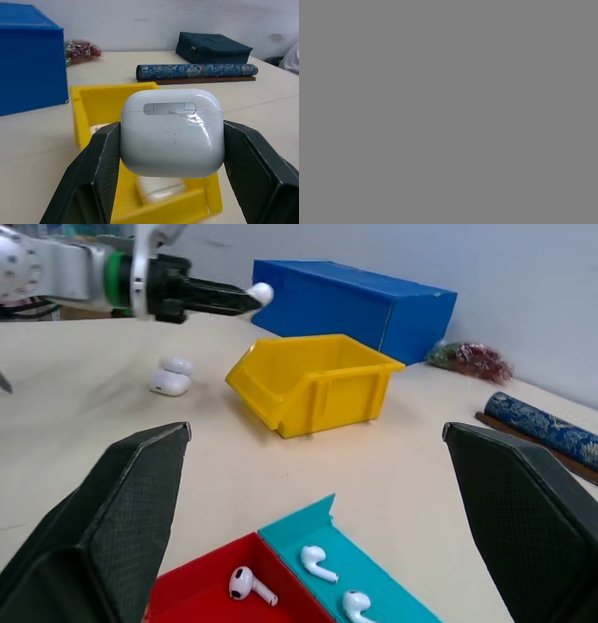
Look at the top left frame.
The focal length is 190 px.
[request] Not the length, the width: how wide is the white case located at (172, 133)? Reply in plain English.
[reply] Looks like 50 mm.
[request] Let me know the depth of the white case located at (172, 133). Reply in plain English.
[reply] It's about 88 mm away.
